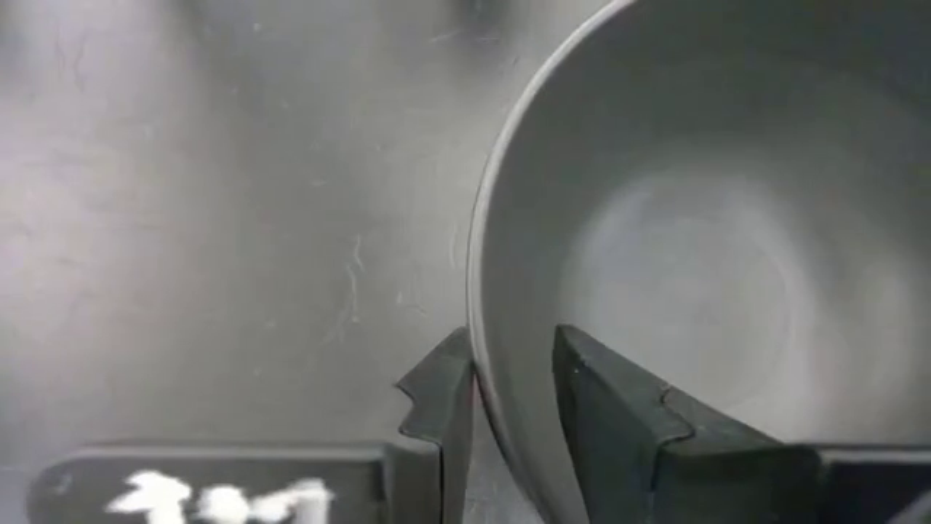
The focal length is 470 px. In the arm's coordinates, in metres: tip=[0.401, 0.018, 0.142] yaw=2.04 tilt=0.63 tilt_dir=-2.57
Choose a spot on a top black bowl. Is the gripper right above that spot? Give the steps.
Top black bowl: pixel (684, 249)
Spot straight below the gripper: (507, 371)
Offset right in the image ≈ 0.057 m
Offset up in the image ≈ 0.034 m
Image right, in the arm's axes = (cos(yaw), sin(yaw)) = (cos(2.04), sin(2.04)) = (-0.452, 0.892)
Image up, in the arm's axes = (-sin(yaw), cos(yaw)) = (-0.892, -0.452)
Move = offset right × image right + offset up × image up = 0.057 × (-0.452, 0.892) + 0.034 × (-0.892, -0.452) = (-0.056, 0.035) m
Target = tip + move = (0.401, 0.018) + (-0.056, 0.035) = (0.345, 0.053) m
Distance to move = √((-0.056)² + 0.035²) = 0.066 m
Lined up (within 0.02 m)? 0.066 ≥ 0.02, so no
